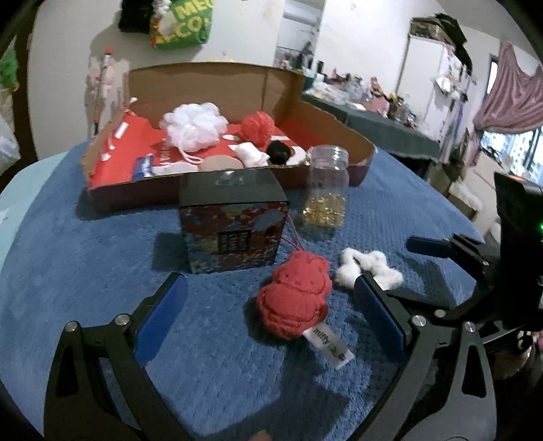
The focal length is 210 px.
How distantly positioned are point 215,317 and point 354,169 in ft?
0.79

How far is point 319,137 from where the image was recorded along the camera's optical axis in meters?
0.36

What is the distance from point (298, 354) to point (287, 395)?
2.9 centimetres

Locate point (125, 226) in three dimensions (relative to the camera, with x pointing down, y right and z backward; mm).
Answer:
(10, -137, -166)

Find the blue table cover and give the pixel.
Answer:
(85,271)

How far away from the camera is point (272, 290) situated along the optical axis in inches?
4.86

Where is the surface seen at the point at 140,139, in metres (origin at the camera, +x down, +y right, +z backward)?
(-0.125, -0.209, -0.276)

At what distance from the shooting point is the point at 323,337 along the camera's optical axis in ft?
0.33

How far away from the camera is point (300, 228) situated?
20.7 centimetres

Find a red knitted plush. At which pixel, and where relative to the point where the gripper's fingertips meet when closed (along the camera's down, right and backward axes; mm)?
(295, 299), offset (14, 16, 15)

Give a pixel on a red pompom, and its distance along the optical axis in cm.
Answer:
[258, 127], 31.4 cm

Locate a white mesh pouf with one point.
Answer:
(193,127)

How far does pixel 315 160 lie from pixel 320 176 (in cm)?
2.0

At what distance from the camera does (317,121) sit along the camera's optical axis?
35.8 cm

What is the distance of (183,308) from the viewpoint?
12.4 centimetres

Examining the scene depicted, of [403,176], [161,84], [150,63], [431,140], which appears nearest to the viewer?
[161,84]

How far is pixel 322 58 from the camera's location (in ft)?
3.79

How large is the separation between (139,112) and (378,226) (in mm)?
447

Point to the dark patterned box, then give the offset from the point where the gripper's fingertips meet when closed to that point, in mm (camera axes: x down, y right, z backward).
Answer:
(234,230), offset (-26, -22, 0)

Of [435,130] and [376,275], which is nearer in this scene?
[376,275]

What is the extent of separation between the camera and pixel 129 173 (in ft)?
0.70

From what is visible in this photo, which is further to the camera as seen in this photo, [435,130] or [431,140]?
[435,130]
